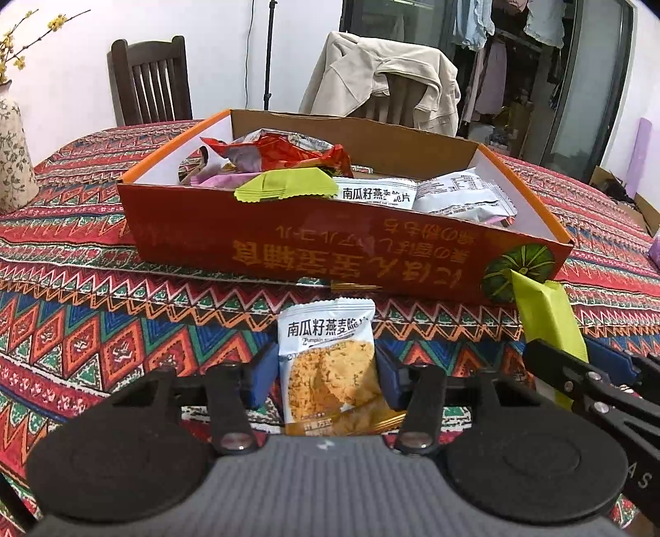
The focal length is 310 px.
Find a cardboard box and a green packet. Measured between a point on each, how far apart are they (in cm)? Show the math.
Cardboard box: at (406, 252), depth ≈ 18.8 cm
Green packet: at (292, 181), depth ≈ 16.9 cm
Offset in the image plane ≈ 7.9 cm
Depth offset = 18.8 - 16.9 = 1.9 cm
Distance = sqrt(offset in the image plane^2 + depth offset^2) = sqrt(7.9^2 + 1.9^2) = 8.1 cm
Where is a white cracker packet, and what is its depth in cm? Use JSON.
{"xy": [459, 194], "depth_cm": 21.6}
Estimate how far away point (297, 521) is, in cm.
3.8
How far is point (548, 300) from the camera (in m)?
0.14
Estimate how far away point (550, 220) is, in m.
0.20
